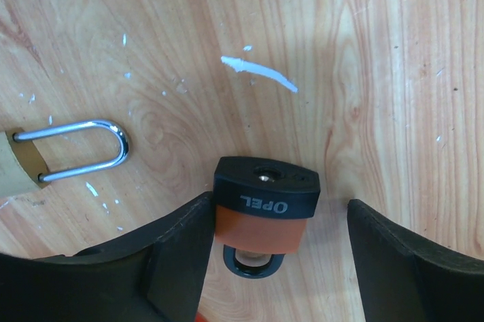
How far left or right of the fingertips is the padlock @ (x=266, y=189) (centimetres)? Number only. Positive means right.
-0.6
